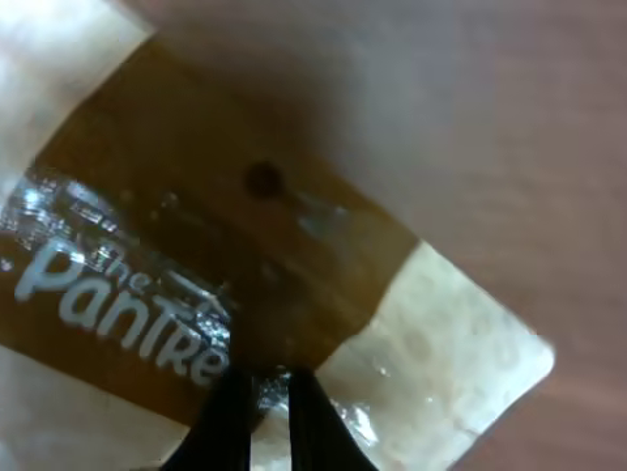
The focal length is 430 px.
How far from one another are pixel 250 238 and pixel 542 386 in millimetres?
78

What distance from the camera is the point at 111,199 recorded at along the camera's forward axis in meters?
0.084

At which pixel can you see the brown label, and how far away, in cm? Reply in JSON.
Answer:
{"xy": [170, 263], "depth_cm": 8.8}

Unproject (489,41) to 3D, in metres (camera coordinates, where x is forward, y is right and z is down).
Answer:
(0.085, 0.034, -0.038)

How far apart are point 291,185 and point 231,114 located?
19 mm

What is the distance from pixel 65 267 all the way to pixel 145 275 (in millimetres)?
17

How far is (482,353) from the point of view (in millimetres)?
101

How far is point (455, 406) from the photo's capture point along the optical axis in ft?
0.337

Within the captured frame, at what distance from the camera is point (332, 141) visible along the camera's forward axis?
8.7 cm

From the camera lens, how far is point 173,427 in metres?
0.096

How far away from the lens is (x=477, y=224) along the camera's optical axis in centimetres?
9.4

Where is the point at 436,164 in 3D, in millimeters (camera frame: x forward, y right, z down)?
(90, 25, -15)

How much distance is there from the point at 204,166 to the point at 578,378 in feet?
0.328

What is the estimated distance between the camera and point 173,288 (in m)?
0.089

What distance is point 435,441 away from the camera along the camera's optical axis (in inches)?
4.11
